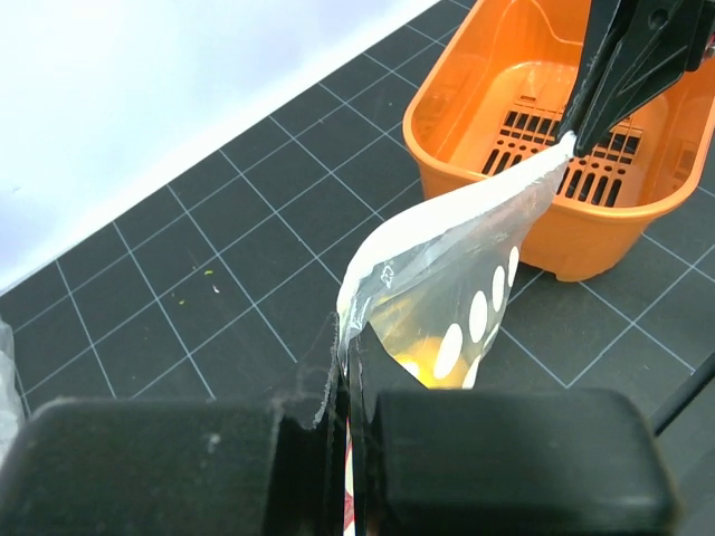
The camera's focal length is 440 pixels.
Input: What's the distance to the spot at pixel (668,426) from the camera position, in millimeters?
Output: Looks like 427 mm.
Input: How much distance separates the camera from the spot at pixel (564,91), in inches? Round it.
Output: 25 in from the camera.
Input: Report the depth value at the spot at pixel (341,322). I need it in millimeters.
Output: 131 mm or so.
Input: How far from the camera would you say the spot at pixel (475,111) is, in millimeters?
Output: I'd estimate 633 mm.
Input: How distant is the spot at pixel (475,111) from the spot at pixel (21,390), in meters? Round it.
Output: Straight line: 0.73 m.
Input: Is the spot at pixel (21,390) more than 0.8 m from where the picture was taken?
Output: No.
